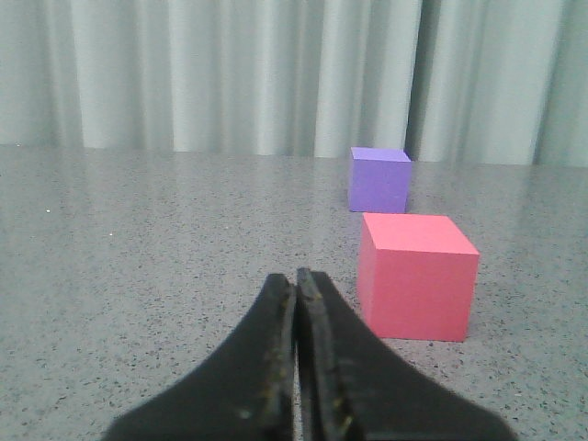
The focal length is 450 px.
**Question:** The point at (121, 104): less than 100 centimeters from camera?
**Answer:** Yep

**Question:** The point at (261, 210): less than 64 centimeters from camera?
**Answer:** Yep

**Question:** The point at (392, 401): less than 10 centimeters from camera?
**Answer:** Yep

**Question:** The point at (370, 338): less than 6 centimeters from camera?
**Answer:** Nope

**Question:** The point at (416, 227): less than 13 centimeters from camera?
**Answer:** Nope

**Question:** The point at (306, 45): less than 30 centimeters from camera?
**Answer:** Nope

